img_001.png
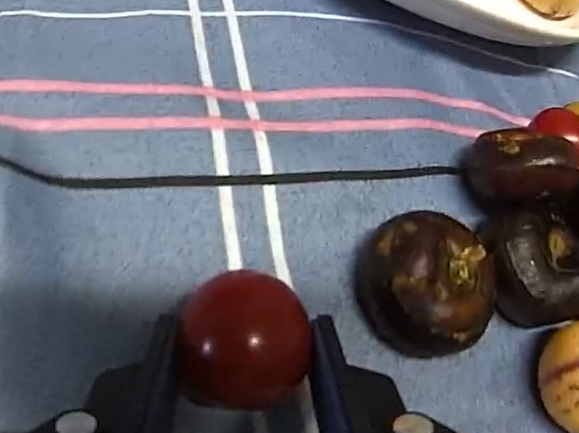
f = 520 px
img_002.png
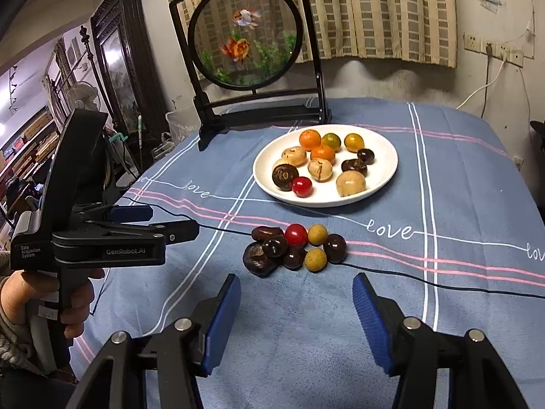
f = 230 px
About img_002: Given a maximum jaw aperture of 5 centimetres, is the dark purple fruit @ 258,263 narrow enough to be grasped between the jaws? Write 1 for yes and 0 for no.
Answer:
1
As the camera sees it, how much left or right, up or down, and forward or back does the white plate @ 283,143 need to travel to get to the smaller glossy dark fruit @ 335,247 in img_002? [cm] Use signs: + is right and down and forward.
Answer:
(7.7, 19.4, -20.2)
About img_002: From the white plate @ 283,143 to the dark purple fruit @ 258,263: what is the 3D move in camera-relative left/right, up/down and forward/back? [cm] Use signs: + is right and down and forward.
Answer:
(-1.7, 21.4, -19.4)
